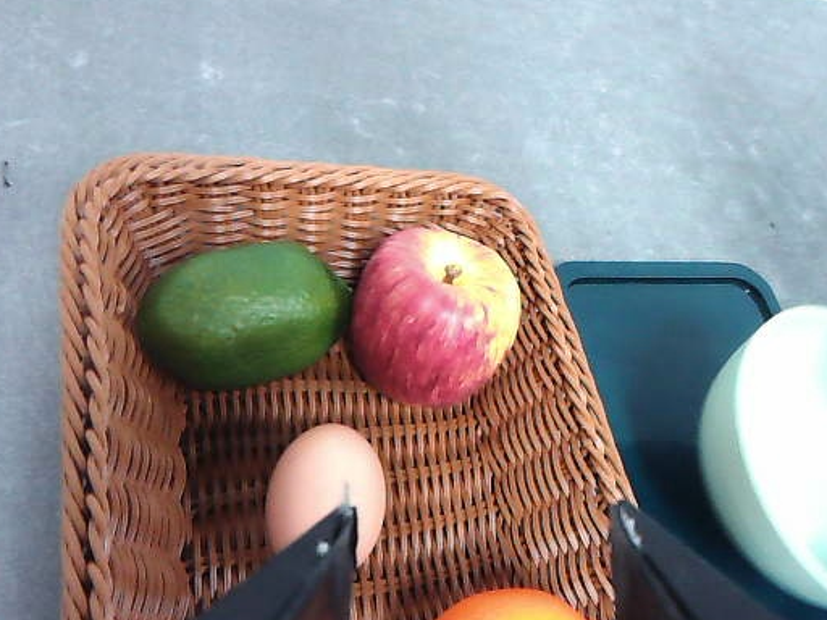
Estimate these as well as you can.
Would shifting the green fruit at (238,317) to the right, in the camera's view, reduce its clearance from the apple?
yes
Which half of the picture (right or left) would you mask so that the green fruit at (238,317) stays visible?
right
